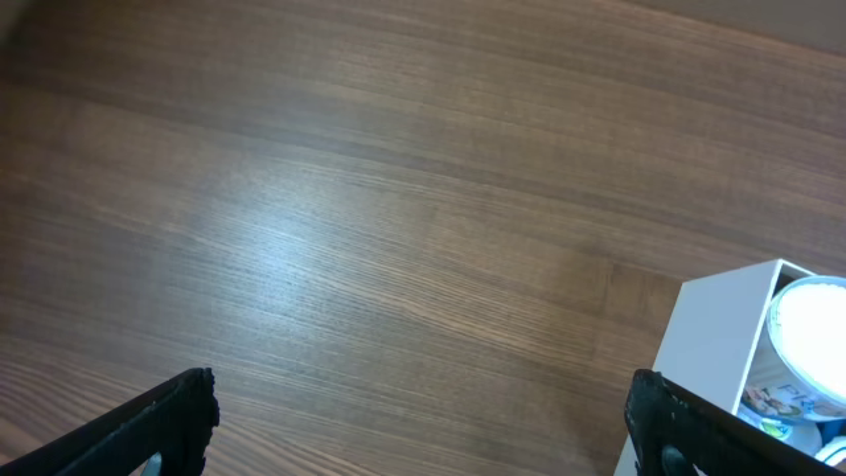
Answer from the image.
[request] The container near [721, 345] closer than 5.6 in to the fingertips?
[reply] Nope.
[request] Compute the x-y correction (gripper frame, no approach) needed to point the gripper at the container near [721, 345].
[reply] Right: 7.9 in and down: 4.7 in.
